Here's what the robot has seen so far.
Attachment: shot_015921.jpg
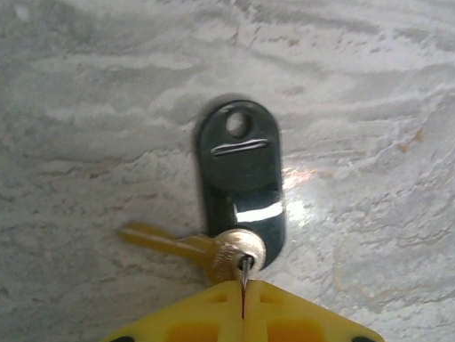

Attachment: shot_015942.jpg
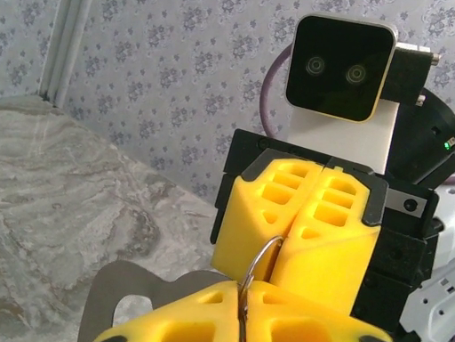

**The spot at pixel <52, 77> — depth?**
80.3 centimeters

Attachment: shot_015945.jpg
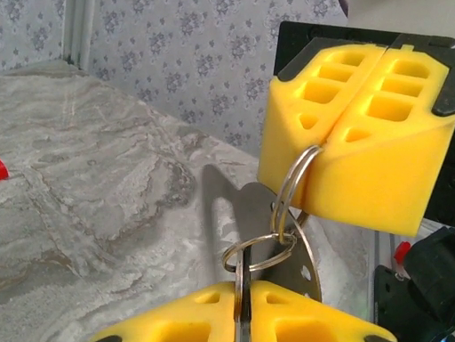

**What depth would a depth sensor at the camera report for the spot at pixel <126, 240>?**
42.3 centimeters

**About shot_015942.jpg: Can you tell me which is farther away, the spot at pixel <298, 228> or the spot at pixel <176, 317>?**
the spot at pixel <298, 228>

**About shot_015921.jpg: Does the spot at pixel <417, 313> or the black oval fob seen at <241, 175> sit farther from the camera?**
the spot at pixel <417, 313>

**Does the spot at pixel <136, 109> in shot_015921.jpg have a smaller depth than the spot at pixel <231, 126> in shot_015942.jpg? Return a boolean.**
true

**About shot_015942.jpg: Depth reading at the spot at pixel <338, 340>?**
6.2 centimeters

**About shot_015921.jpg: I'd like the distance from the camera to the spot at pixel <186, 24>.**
7.8 centimeters

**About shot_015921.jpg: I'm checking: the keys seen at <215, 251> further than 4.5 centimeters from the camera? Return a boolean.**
true

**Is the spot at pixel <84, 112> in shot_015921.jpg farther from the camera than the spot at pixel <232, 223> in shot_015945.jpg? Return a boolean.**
false

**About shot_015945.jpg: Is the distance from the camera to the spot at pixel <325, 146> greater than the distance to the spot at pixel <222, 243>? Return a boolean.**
false

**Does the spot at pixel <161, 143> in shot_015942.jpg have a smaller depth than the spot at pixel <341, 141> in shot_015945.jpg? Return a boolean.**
false

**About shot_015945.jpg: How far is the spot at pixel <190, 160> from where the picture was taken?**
60.4 centimeters

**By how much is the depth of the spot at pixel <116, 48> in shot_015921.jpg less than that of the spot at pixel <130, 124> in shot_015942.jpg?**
73.5 centimeters

